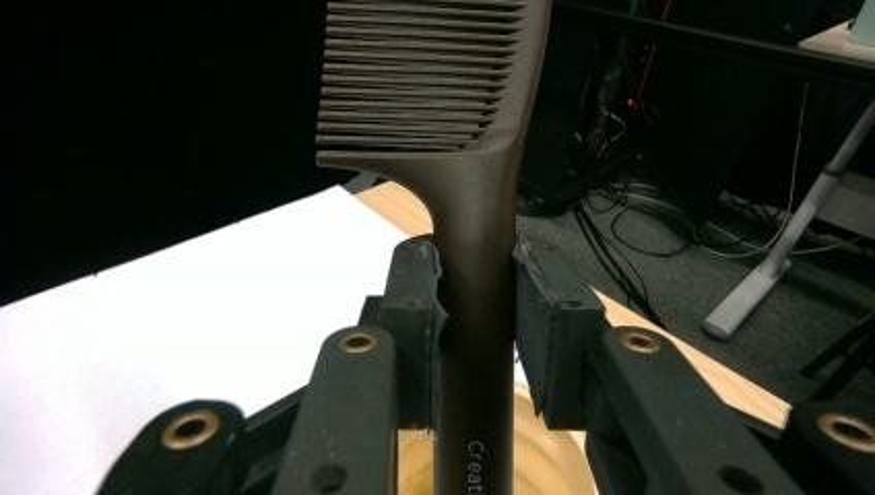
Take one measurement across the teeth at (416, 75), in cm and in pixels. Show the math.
True size ≈ 3.8 cm
Endpoints: (325, 75), (506, 75)
Apparent size = 506 − 325 = 181 px
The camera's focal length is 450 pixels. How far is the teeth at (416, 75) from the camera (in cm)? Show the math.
Depth = focal length × true size ÷ apparent size = 450 × 3.8 ÷ 181 = 9.4 cm
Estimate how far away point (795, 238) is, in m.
1.287
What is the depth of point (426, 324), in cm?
7.4
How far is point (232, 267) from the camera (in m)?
0.399
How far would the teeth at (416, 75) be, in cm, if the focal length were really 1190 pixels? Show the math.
Depth = focal length × true size ÷ apparent size = 1190 × 3.8 ÷ 181 = 25.0 cm
